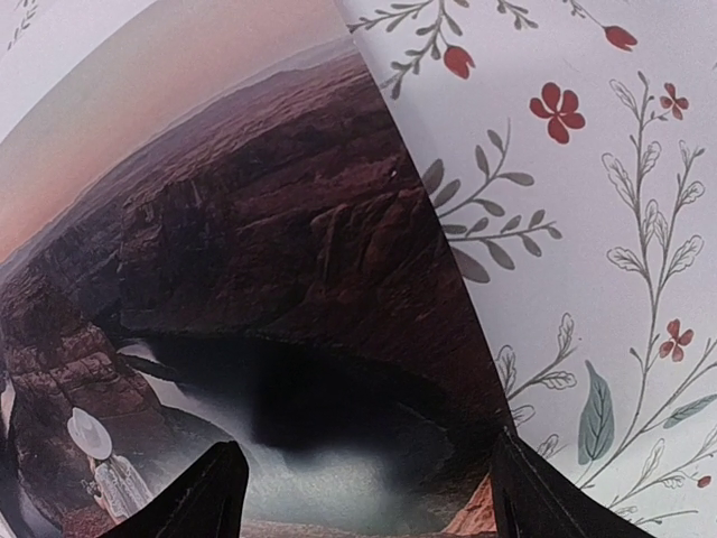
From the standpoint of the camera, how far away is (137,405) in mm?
106

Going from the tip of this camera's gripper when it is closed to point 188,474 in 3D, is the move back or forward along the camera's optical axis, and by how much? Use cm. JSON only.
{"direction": "back", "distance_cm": 2.2}

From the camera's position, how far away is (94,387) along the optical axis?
109mm

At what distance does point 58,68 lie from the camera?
4.21 inches

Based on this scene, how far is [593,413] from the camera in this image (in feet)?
0.307

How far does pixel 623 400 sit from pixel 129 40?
202 millimetres

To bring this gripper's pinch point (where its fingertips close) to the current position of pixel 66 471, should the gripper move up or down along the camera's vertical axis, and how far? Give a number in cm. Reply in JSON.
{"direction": "down", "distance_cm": 3.7}

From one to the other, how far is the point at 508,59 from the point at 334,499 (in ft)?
0.451

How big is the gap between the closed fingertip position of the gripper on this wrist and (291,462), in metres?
0.024

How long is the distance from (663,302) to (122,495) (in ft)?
0.662

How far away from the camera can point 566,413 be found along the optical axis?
0.095 meters

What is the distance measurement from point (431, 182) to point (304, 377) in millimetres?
62

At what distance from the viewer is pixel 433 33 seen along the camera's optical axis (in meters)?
0.093

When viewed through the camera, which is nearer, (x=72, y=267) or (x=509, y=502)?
(x=509, y=502)

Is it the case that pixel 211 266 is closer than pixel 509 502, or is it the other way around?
pixel 509 502

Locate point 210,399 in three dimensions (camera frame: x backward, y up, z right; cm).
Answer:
(-10.3, -3.9, -4.5)

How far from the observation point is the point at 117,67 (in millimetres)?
103

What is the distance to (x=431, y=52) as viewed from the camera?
93 millimetres

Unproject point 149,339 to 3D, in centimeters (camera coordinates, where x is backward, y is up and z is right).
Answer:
(-10.4, -2.2, -6.5)

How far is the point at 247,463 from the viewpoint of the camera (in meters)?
0.100

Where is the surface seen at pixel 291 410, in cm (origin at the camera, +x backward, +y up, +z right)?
(-10.0, -4.0, -1.9)

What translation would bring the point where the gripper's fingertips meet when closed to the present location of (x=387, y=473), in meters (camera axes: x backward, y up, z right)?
(-0.005, -0.007, 0.006)

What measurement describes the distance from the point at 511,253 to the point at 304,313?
5.6cm

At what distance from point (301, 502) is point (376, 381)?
0.048m
